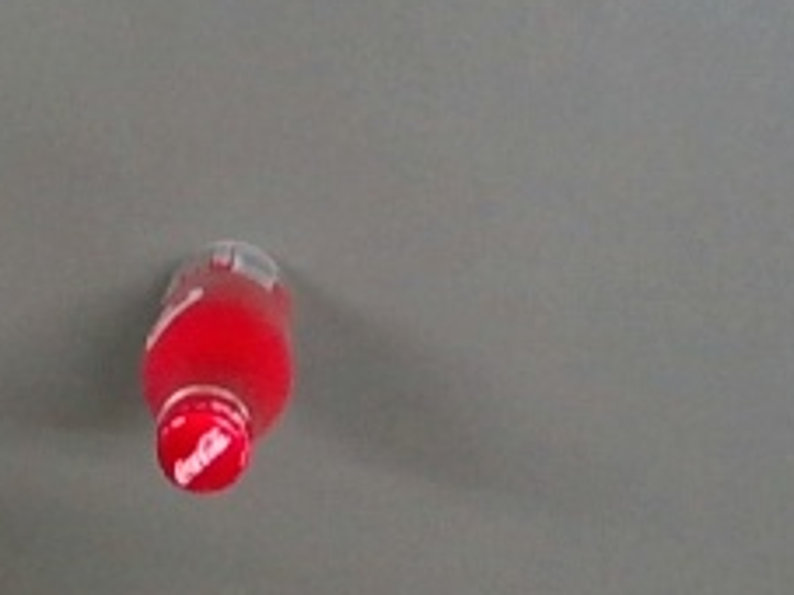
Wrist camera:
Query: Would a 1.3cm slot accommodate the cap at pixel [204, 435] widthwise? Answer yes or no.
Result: No
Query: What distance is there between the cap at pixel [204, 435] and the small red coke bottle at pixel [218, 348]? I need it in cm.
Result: Approx. 5.1cm
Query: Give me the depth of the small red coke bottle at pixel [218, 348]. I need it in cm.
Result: Approx. 42.8cm
